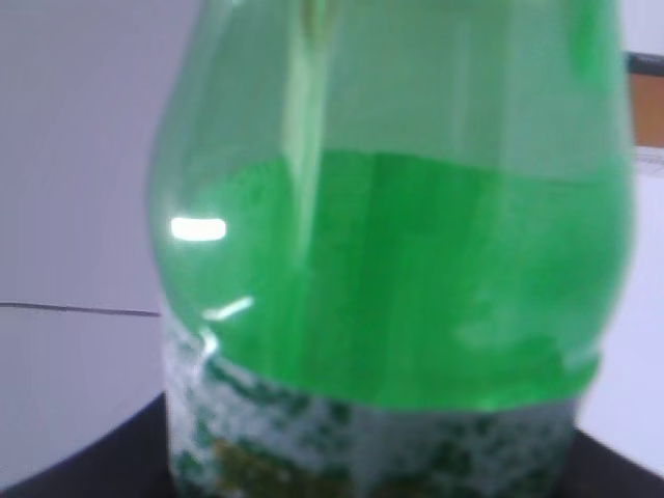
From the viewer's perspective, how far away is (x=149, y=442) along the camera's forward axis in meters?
0.07

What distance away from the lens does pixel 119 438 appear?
76 millimetres

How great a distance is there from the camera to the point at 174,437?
0.248 ft

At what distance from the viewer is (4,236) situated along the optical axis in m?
0.35

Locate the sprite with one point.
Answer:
[394, 270]

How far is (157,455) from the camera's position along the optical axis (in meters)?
0.07

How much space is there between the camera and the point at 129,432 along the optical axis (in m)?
0.08

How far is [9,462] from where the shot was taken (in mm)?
376
